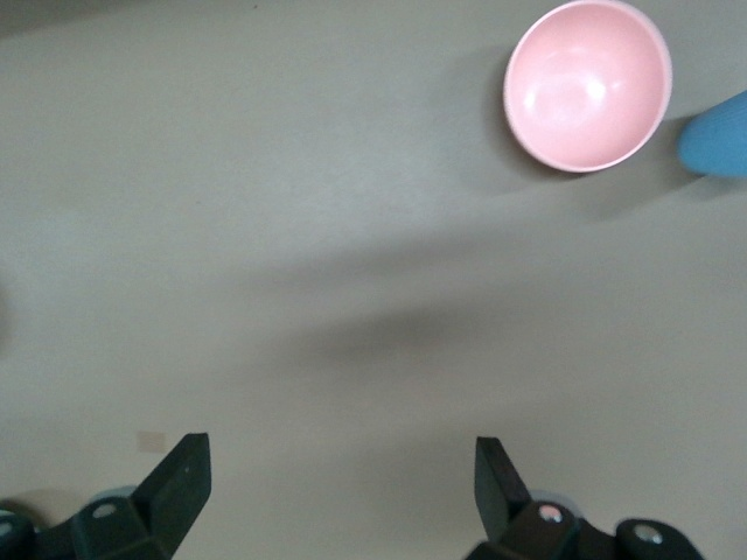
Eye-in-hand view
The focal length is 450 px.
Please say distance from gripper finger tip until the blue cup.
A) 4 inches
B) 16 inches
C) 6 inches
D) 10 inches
B
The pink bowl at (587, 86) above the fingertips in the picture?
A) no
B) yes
B
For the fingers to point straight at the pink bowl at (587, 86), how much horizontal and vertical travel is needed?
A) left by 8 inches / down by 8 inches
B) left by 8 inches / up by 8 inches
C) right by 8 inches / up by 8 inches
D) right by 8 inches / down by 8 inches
C
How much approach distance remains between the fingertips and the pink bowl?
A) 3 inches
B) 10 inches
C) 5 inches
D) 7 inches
B
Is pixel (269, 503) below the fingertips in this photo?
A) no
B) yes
B
